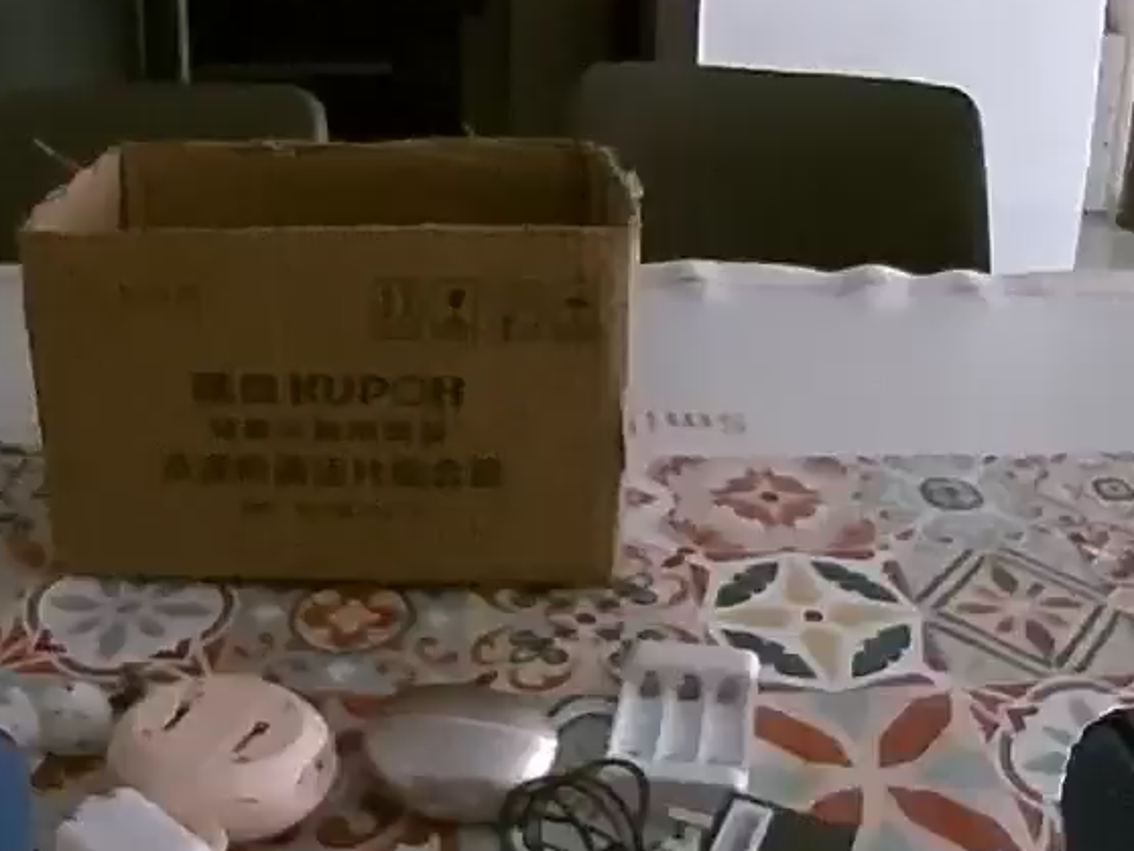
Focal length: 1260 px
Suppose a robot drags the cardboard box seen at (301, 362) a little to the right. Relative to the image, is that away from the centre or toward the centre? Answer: toward the centre
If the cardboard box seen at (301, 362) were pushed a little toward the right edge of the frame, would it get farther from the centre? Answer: no
